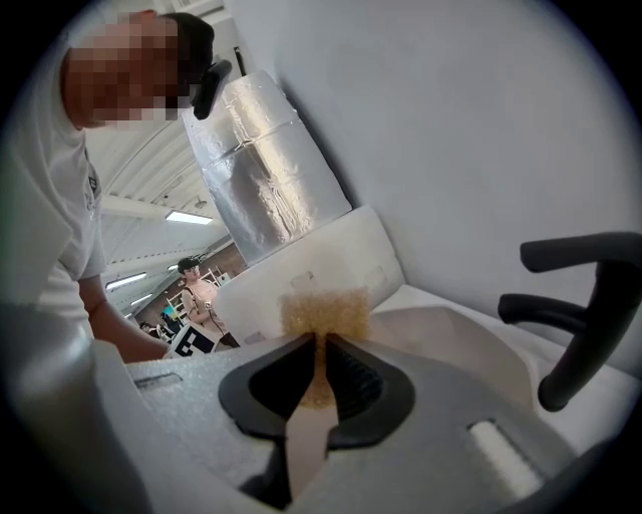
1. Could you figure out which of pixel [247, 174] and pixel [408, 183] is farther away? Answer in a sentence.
Pixel [247, 174] lies farther out.
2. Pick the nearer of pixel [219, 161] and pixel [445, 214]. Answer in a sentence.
Pixel [445, 214] is closest.
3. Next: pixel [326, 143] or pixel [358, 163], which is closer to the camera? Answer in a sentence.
It's pixel [358, 163].
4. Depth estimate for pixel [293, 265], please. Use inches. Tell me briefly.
Approximately 14 inches.
